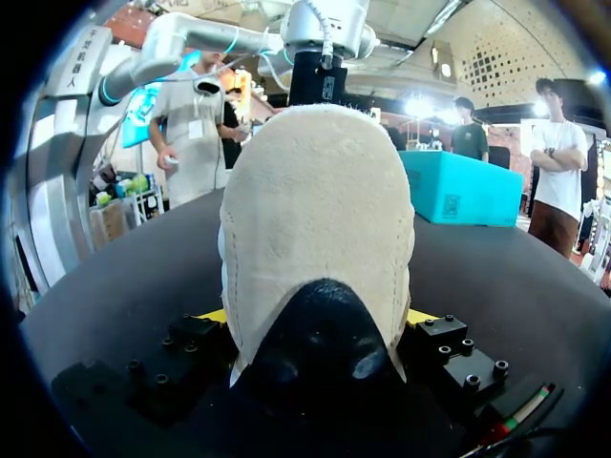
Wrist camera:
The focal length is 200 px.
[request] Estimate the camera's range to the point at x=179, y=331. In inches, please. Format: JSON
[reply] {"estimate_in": 2.4}
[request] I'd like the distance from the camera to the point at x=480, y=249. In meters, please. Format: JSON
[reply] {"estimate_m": 0.236}
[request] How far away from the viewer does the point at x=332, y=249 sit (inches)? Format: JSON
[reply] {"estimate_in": 2.4}
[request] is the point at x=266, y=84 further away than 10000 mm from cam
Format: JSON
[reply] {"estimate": false}
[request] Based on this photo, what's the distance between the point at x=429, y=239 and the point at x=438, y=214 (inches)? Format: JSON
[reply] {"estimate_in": 4.0}
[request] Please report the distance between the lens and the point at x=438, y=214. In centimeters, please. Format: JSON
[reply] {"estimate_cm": 33.6}
